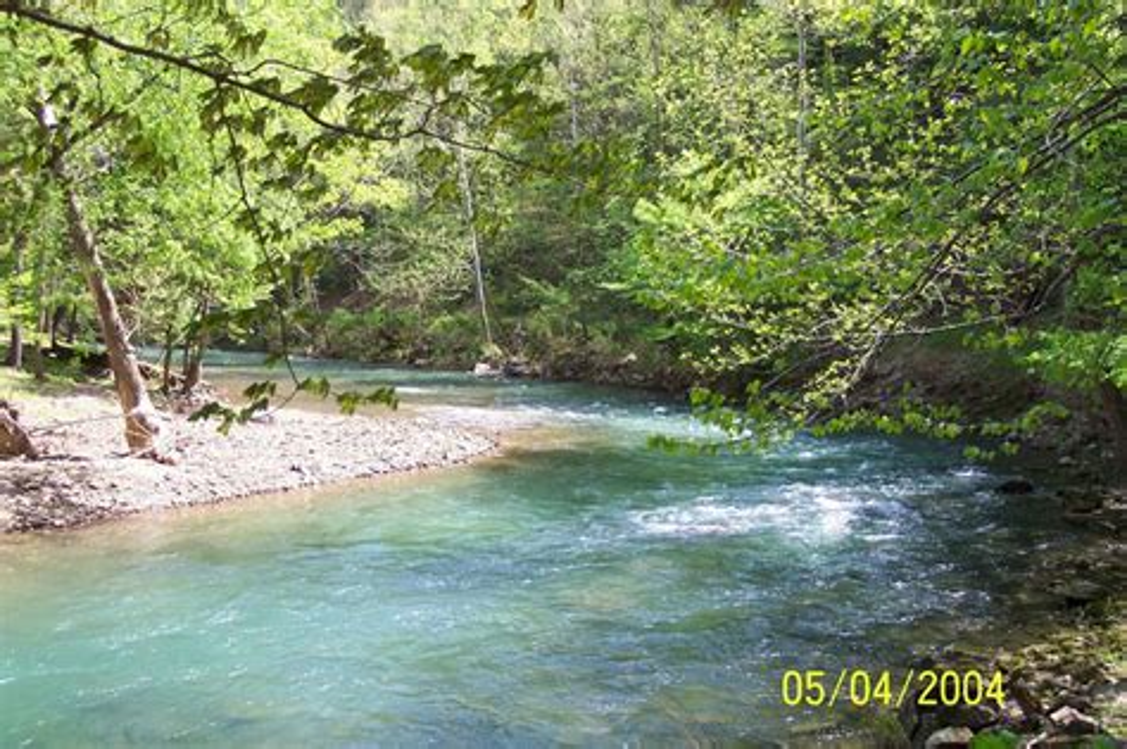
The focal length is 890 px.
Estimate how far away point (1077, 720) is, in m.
5.453
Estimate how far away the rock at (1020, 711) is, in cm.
584.4
